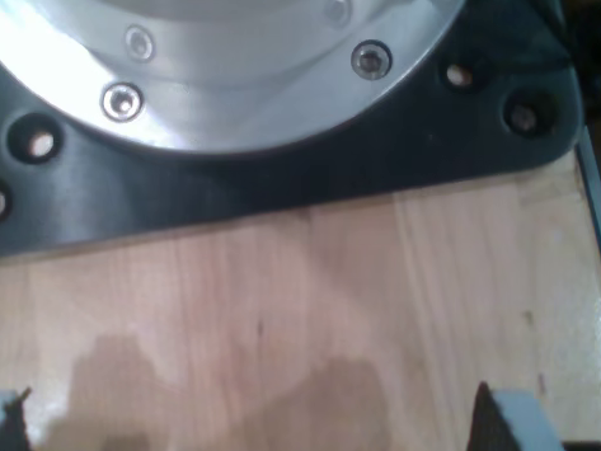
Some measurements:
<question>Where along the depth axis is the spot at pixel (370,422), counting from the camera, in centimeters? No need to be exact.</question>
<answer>17</answer>
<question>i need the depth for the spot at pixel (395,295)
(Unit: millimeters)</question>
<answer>174</answer>
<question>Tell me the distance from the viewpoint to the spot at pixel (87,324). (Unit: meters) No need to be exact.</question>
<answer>0.17</answer>
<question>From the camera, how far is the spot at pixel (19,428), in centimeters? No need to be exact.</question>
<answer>12</answer>
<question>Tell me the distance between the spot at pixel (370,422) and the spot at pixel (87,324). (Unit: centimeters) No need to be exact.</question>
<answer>7</answer>
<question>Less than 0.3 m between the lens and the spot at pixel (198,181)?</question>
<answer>Yes</answer>
